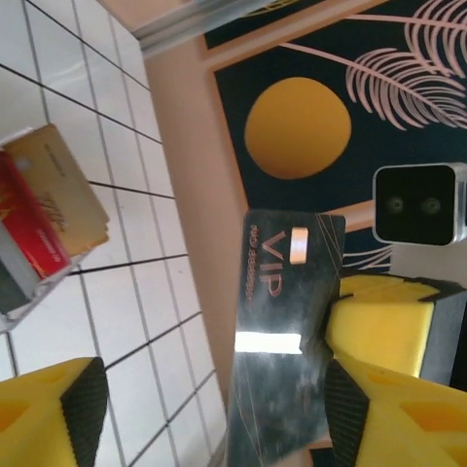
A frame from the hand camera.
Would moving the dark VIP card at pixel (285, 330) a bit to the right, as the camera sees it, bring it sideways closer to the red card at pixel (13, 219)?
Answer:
no
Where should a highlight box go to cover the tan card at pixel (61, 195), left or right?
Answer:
left
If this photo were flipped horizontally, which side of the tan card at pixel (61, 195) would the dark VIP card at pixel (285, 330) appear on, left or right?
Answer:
left
